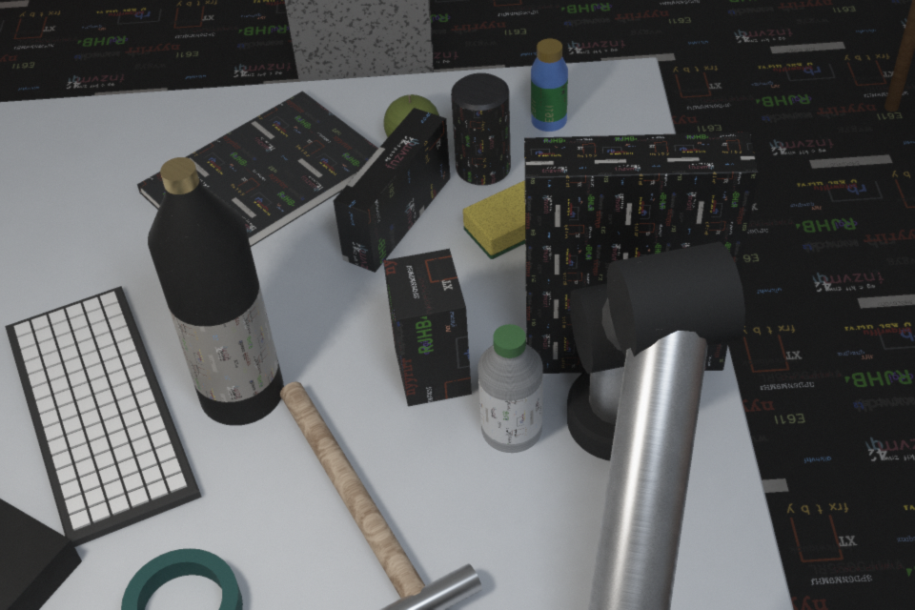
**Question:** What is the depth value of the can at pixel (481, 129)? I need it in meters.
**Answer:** about 1.43 m

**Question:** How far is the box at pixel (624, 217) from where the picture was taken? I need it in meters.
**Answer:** about 1.14 m

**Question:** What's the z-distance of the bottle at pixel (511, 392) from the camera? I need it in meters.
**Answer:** about 1.17 m

